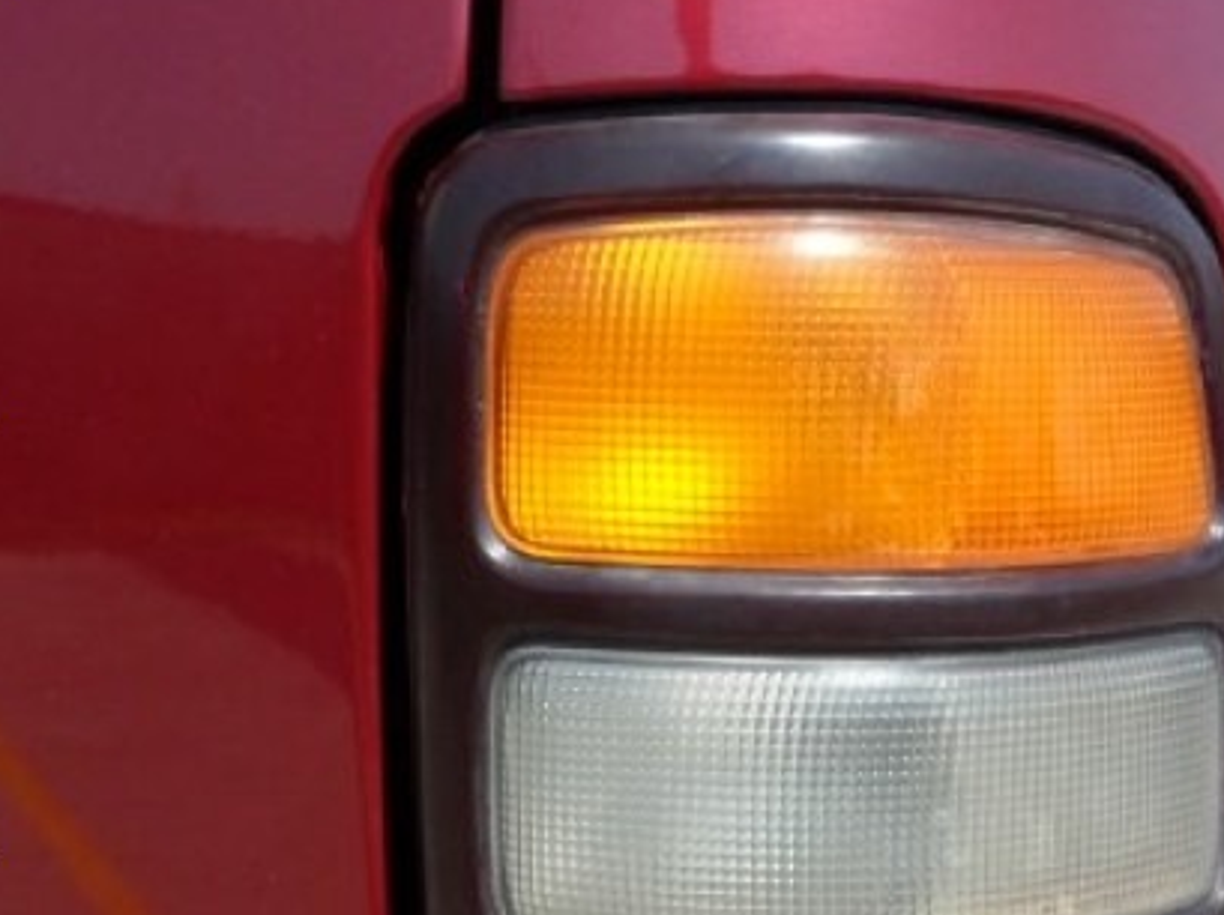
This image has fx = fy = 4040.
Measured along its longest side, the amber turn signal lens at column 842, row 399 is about 0.21 m.
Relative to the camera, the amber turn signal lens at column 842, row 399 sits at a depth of 1.18 m.
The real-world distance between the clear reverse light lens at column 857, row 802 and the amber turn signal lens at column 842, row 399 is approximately 0.12 m.
